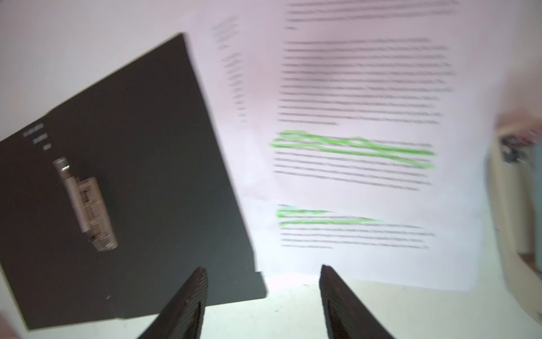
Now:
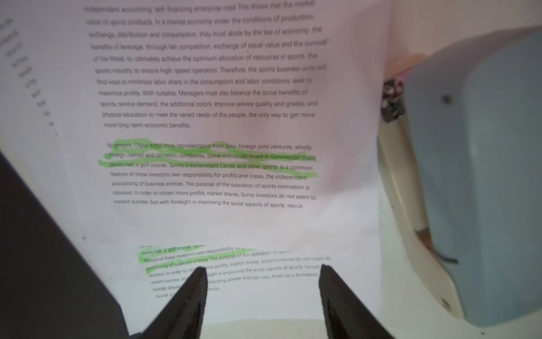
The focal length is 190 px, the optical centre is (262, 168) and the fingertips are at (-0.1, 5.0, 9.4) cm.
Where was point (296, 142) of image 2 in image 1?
[419, 141]
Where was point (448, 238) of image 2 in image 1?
out of view
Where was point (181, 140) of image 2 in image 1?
[330, 133]
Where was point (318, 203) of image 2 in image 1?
[431, 188]
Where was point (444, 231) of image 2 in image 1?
out of view
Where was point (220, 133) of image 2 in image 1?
[359, 131]
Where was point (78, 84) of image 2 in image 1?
[266, 93]
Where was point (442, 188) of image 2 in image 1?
out of view
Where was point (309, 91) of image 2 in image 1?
[434, 106]
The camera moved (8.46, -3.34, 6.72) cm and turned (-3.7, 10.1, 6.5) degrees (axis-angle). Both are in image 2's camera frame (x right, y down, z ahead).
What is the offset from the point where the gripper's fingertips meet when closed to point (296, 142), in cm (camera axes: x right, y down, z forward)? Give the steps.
Match in image 1: (419, 141)
Lens distortion: small
With the camera's turn undone = (419, 141) rotated by (3.7, -10.1, -6.5) degrees = (367, 118)
Shift in x = 367 - 296 = 71 px
Pixels from centre = 367 - 262 = 105 px
Depth = (focal length * move right - pixels from centre * move ahead) / shift = (190 * 8.46 - 105 * 6.72) / 71 = (1607.4 - 705.6) / 71 = 901.8 / 71 = 12.7 cm
Right of the camera = (x - centre x) * depth / focal length = (296 - 262) * 12.7 / 190 = 2.3 cm
Down from the camera = (y - centre y) * depth / focal length = (142 - 168) * 12.7 / 190 = -1.7 cm
Offset = (right, down, depth) - fingertips = (2.3, -1.7, 12.7) - (-0.1, 5.0, 9.4) = (2.4, -6.7, 3.3) cm
Is that point where the fingertips would close? no
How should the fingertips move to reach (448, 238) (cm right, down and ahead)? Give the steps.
Match in image 1: out of view, so can't triangulate
Depth: about 9.7 cm
Right of the camera: about 9.5 cm
Down from the camera: about 3.3 cm
Offset = (right, down, depth) - fingertips = (9.5, 3.3, 9.7) - (-0.1, 5.0, 9.4) = (9.6, -1.7, 0.3) cm
Is that point where the fingertips would close? no
